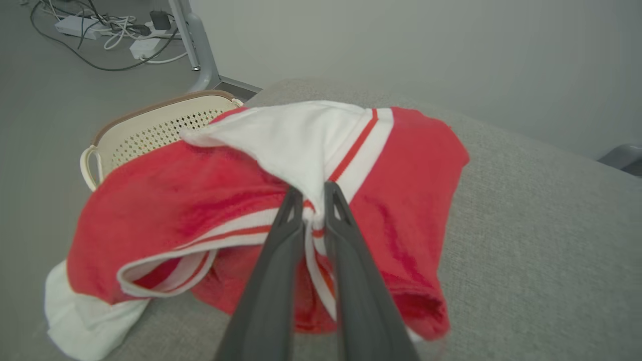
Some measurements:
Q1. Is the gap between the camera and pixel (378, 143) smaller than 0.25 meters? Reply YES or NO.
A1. YES.

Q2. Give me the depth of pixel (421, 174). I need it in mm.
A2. It's roughly 146 millimeters from the lens.

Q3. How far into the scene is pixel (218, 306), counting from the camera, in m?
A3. Depth: 0.141 meters.

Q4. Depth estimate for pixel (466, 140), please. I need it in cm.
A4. It's about 22.3 centimeters away.

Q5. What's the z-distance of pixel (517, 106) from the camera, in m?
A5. Roughly 0.435 meters.

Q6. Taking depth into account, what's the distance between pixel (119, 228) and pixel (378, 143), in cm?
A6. Close to 16.2 centimeters.

